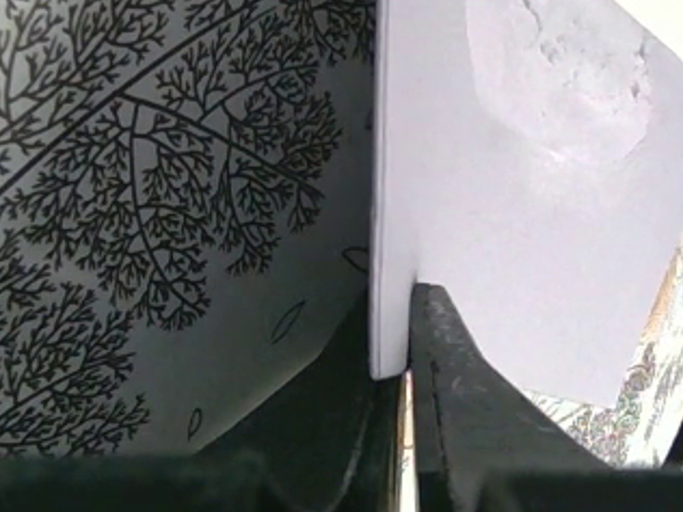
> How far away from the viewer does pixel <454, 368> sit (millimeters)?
about 103 mm
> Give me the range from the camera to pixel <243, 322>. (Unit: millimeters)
about 128 mm
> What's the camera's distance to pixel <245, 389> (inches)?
about 5.2 in
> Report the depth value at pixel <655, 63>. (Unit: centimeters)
about 21.9 cm
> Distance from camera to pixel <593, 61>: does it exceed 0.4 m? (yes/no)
no
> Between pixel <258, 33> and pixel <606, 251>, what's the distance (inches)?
about 5.6 in
